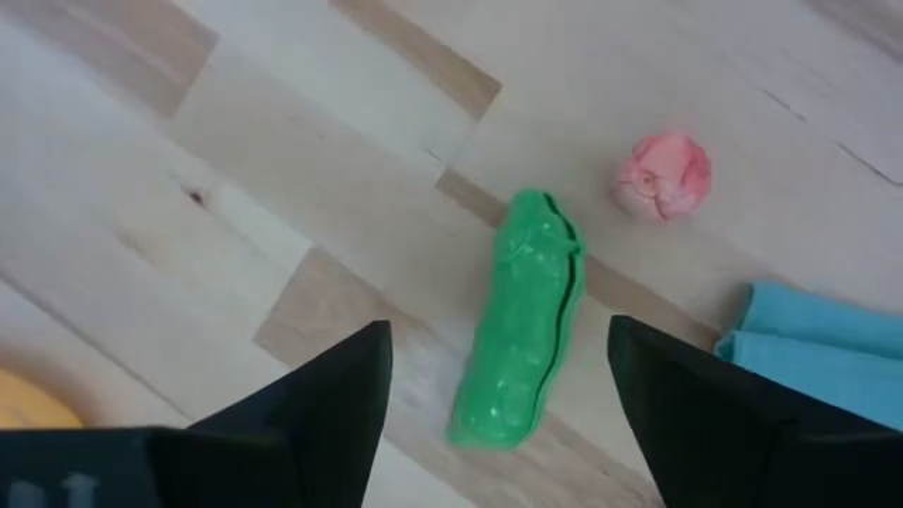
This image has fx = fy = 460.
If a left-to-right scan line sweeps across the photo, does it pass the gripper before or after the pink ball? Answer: before
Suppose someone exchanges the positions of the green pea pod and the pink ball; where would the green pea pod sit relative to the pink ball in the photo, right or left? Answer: right
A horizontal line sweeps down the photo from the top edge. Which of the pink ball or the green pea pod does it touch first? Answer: the pink ball
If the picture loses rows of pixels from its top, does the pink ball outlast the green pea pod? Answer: no
